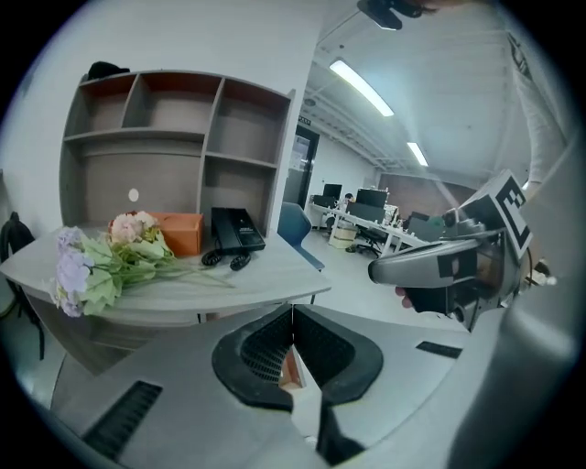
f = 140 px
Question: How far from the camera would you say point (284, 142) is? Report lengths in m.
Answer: 0.45

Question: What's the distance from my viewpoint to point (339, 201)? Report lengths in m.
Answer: 2.98

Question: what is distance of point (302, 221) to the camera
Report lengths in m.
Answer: 1.29

